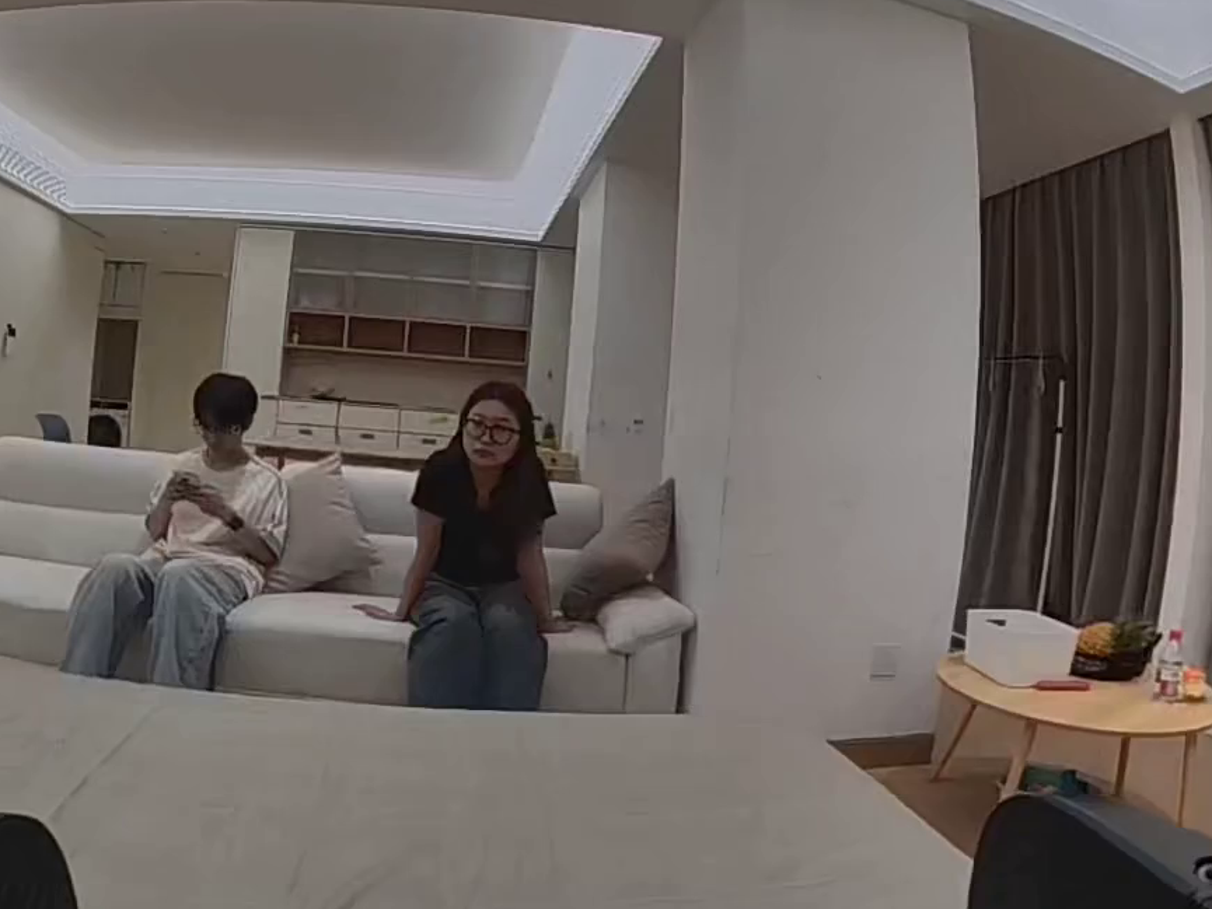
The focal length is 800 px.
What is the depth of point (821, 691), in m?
2.10
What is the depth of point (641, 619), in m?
2.16
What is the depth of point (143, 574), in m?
2.01
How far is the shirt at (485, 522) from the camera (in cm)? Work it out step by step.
Actual size ≈ 33.6 cm
Endpoints: (422, 512), (540, 532)
Size in the image = √((540 - 422)² + (532 - 512)²) = 120 px
Depth = focal length · actual size / size in the image = 800 · 33.6 / 120 = 224.0 cm
